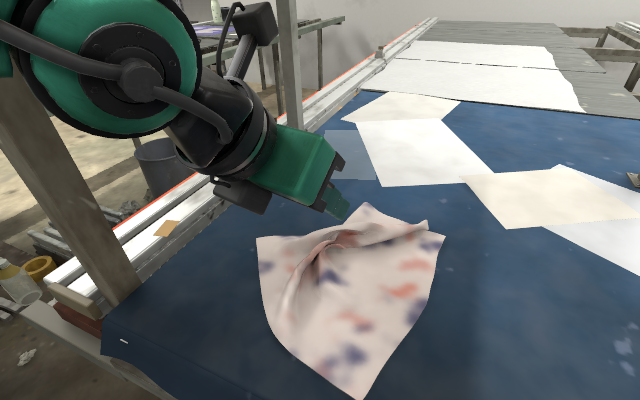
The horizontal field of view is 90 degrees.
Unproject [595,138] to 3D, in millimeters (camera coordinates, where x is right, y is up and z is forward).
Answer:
(589, 131, 688)

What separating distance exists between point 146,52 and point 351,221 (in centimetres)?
35.6

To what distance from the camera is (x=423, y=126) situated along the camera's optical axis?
0.759 meters

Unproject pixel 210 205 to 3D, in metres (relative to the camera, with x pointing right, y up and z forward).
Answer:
(-0.179, -0.009, 0.527)

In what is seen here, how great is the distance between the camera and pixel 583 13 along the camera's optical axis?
232.7cm

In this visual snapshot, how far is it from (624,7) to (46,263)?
3.731 metres

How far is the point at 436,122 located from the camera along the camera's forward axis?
778mm

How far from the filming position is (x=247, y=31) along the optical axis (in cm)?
23.1

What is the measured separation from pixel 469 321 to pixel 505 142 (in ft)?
1.600

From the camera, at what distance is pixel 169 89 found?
0.139 m

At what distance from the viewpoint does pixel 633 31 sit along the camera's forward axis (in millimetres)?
1900

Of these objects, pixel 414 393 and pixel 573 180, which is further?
pixel 573 180

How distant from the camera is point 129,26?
124 millimetres

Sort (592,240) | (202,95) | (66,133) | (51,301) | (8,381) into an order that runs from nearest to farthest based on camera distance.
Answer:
(202,95) → (592,240) → (8,381) → (51,301) → (66,133)

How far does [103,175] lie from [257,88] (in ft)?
6.542

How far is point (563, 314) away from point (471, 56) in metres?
1.327

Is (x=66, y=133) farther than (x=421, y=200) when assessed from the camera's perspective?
Yes

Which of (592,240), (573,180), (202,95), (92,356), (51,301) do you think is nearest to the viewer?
(202,95)

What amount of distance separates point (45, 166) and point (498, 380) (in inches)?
17.03

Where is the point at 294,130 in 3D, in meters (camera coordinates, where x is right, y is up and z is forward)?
(-0.018, 0.050, 0.231)

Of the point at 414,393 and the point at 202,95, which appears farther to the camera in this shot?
the point at 414,393

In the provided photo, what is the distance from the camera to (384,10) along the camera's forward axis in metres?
2.835

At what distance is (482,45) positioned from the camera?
1.570 m
